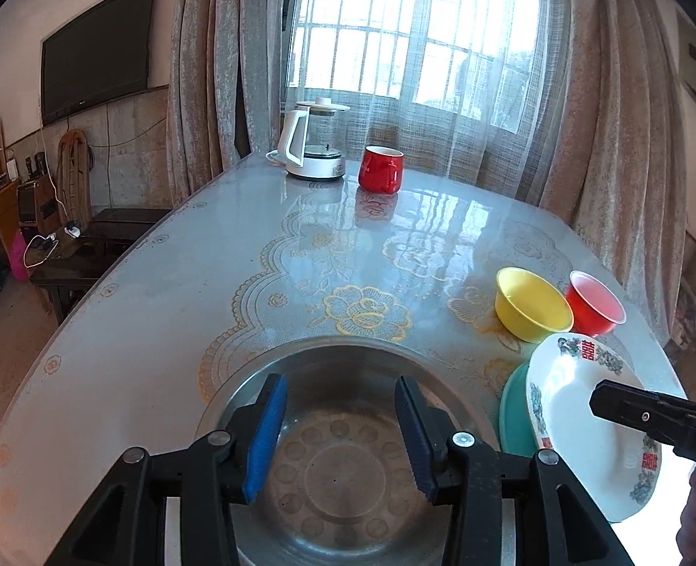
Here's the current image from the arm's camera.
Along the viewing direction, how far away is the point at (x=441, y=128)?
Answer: About 930 millimetres from the camera.
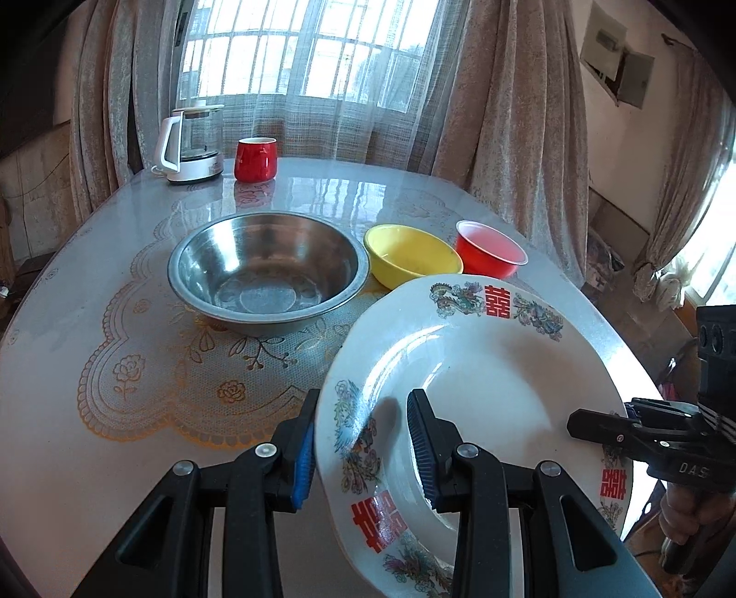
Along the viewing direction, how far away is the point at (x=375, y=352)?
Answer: About 123 millimetres from the camera.
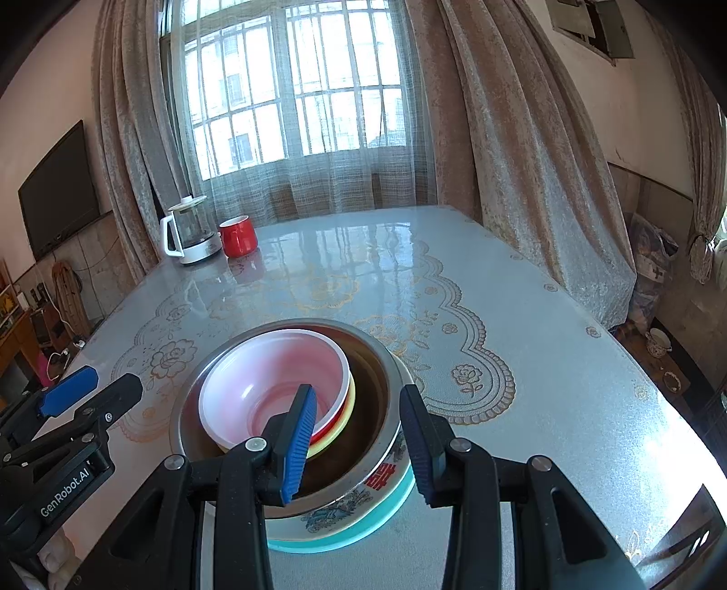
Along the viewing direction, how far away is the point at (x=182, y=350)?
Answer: About 362 millimetres from the camera.
